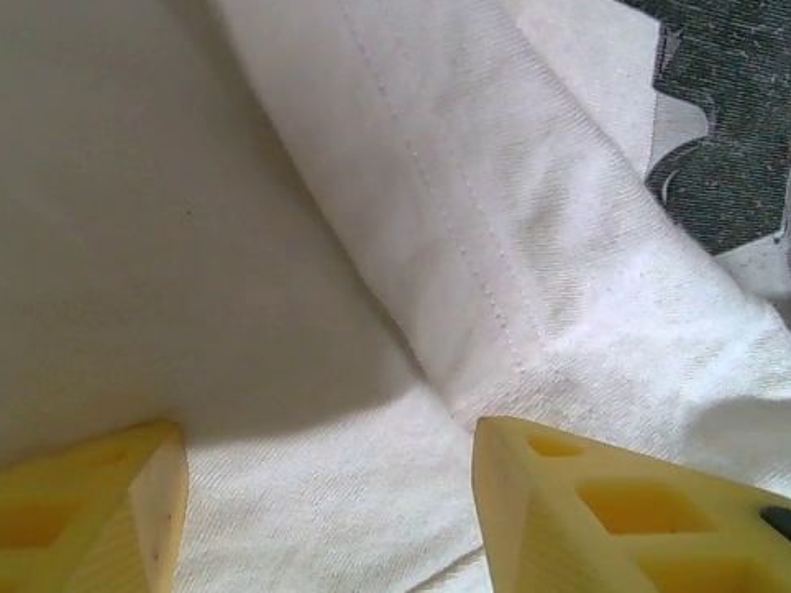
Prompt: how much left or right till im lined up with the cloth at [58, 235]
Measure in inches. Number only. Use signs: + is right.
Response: -1.4

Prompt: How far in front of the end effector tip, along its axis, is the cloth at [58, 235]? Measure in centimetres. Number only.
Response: 0.6

